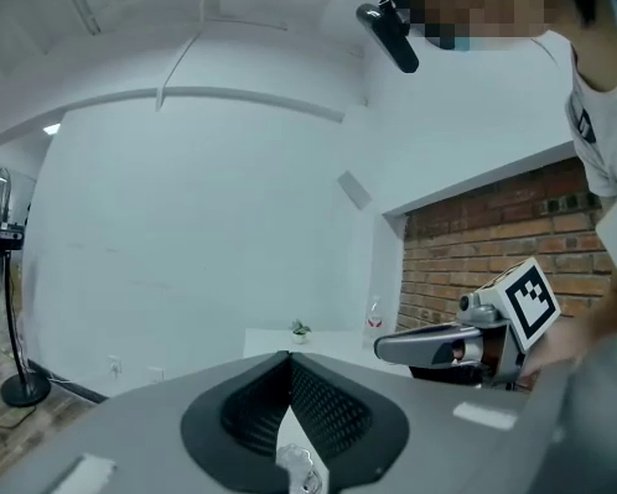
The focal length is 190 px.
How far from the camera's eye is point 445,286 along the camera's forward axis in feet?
2.34

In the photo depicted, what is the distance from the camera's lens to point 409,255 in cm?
95.8

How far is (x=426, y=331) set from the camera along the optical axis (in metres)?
0.17

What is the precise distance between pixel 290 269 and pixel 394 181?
71.9 centimetres

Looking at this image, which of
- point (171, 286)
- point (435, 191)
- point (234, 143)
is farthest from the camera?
point (234, 143)

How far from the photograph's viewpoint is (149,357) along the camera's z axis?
687 millimetres

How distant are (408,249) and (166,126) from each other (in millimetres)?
1567

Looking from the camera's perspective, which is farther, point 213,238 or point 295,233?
point 295,233

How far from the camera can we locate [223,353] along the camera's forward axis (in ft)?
2.69

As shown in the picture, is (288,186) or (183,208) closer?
(183,208)

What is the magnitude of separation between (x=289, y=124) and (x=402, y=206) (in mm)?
829

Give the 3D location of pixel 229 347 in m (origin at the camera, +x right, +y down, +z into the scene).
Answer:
(-0.404, 0.522, 0.833)

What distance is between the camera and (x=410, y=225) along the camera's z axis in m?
0.98

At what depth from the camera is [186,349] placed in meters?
0.76

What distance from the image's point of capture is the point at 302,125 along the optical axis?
1.10 meters

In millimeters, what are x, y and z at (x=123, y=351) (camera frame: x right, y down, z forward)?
(-1007, 556, 639)

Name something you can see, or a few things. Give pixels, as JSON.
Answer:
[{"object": "clip", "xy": [304, 478]}]

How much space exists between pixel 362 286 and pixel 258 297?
1.838 ft
